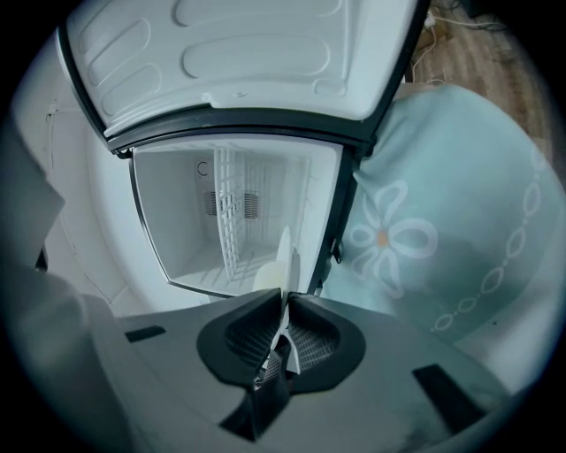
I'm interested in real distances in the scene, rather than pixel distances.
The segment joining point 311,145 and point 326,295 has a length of thirty-two centimetres.
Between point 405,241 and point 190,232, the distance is fifty-three centimetres.
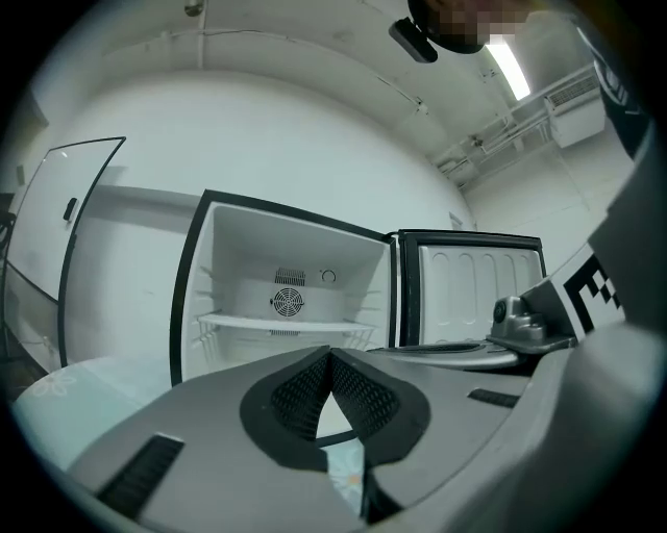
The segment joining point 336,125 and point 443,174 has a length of one hundred seventy-four centimetres.
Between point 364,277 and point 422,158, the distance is two hundred eleven centimetres.
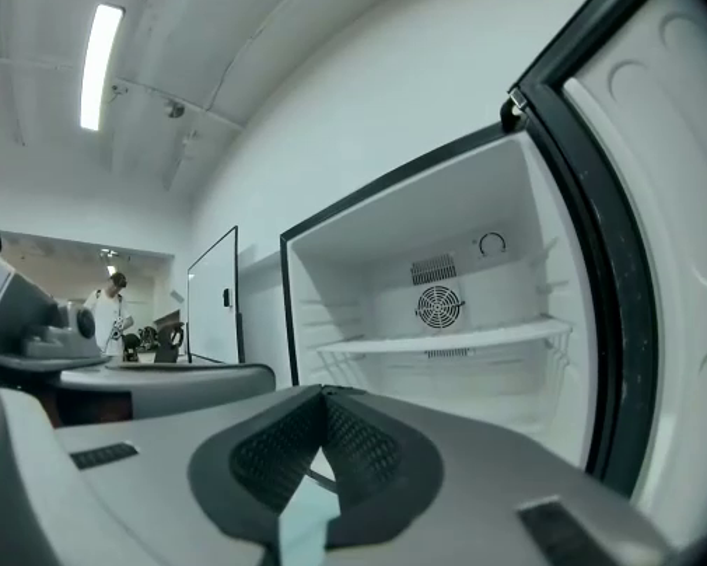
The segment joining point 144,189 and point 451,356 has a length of three hundred seventy-one centimetres.
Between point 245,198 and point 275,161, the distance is forty-one centimetres.
